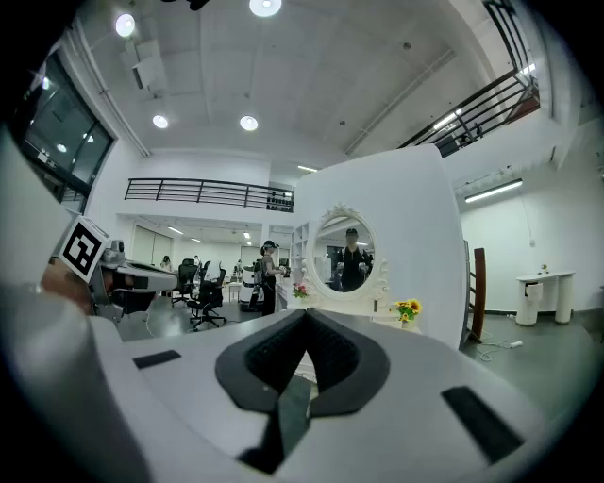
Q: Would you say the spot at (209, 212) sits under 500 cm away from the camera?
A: Yes
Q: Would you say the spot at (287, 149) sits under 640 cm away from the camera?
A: Yes
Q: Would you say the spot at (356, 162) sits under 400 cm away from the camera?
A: Yes
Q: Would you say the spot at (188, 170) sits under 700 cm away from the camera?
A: Yes
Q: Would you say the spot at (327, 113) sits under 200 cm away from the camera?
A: No
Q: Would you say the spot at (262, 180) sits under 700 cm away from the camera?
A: Yes
